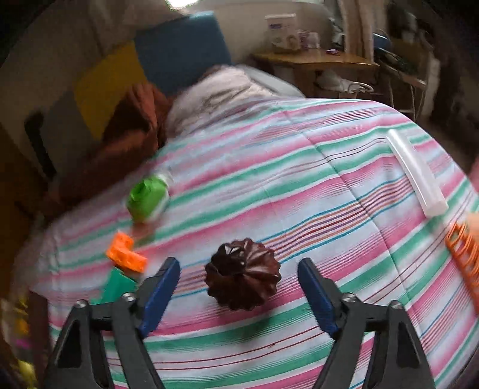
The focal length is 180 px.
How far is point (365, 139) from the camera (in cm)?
23.0
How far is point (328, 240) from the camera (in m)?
0.165
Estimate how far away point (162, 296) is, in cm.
8.2
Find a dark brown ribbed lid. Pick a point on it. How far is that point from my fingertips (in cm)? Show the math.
Where the fingertips would meet: pixel (240, 260), depth ≈ 12.9 cm
Dark brown ribbed lid: pixel (242, 274), depth ≈ 11.7 cm
Forward = object depth - fingertip depth = 11.7 - 12.9 = -1.2 cm
Right of the fingertips ≈ 0.2 cm
Down from the fingertips ≈ 0.6 cm
Straight-line distance = √(forward² + right² + down²) = √((-1.2)² + 0.2² + 0.6²) = 1.4 cm
